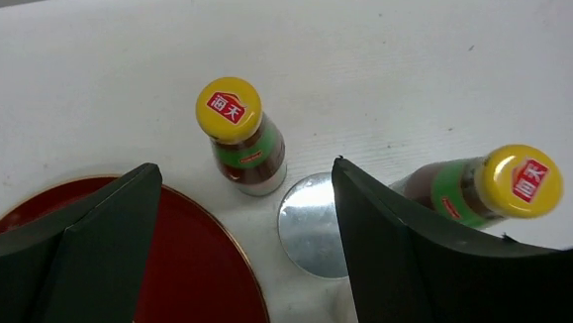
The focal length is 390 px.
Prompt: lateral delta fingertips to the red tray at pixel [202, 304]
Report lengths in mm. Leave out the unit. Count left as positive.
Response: 44

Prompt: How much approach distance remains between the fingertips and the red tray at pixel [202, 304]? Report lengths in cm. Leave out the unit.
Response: 1.4

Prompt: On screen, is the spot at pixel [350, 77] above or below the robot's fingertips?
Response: above

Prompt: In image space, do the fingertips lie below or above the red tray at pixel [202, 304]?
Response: above

